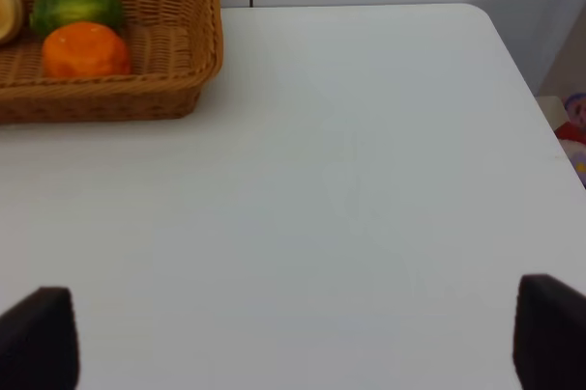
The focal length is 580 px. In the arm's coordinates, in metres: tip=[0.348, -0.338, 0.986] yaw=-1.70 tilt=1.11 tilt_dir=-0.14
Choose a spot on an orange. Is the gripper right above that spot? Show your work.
Orange: at (81, 47)
Where the gripper would land: below the picture
Offset right in the picture ≈ -0.167 m
Offset up in the picture ≈ 0.350 m
Picture right, in the arm's axes = (cos(yaw), sin(yaw)) = (cos(-1.70), sin(-1.70)) = (-0.129, -0.992)
Picture up, in the arm's axes = (-sin(yaw), cos(yaw)) = (0.992, -0.129)
Move = offset right · picture right + offset up · picture up = -0.167 · (-0.129, -0.992) + 0.350 · (0.992, -0.129) = (0.369, 0.121) m
Target = tip + move = (0.348, -0.338) + (0.369, 0.121) = (0.717, -0.217) m
Length of the move = √(0.369² + 0.121²) = 0.388 m
Lined up (within 0.02 m)? 0.388 ≥ 0.02, so no
